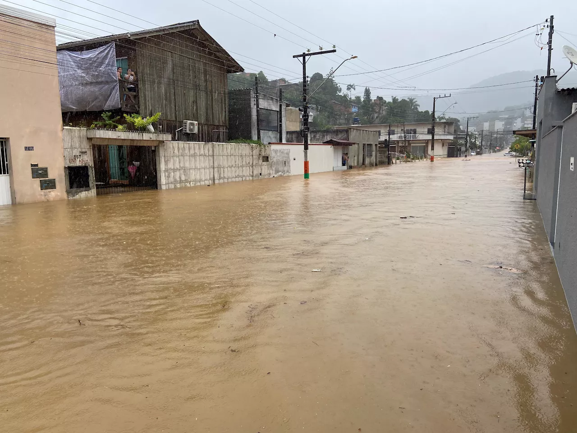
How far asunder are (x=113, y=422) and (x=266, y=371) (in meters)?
1.29

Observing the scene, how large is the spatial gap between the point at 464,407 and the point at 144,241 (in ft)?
24.8

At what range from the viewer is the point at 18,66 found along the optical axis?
1562 cm

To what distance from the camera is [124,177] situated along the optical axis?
83.2ft

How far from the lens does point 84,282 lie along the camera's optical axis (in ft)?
20.7

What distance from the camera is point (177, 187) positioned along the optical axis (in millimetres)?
23344

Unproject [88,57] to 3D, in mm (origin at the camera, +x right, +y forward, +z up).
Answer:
(-11346, 23594, 9018)

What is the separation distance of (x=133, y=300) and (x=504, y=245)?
690 centimetres

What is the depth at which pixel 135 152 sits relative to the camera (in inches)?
969

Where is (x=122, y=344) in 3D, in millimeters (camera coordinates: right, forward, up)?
(-1709, 4289, -1318)

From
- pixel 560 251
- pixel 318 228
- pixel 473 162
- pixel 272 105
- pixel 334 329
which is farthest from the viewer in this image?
pixel 473 162

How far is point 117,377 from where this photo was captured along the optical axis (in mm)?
3658

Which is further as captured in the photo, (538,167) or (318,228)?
(538,167)

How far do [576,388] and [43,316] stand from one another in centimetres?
557

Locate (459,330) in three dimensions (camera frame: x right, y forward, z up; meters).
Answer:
(1.84, 4.46, -1.23)

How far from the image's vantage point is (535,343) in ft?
13.8

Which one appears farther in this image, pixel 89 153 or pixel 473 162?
pixel 473 162

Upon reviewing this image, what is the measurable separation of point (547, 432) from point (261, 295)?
11.6 ft

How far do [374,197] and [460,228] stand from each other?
7272 mm

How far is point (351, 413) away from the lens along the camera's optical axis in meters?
3.13

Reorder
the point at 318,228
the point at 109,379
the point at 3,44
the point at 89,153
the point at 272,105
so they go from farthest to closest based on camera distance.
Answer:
the point at 272,105 > the point at 89,153 > the point at 3,44 > the point at 318,228 > the point at 109,379

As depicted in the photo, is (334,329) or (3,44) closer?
(334,329)

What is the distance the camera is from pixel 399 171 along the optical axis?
130ft
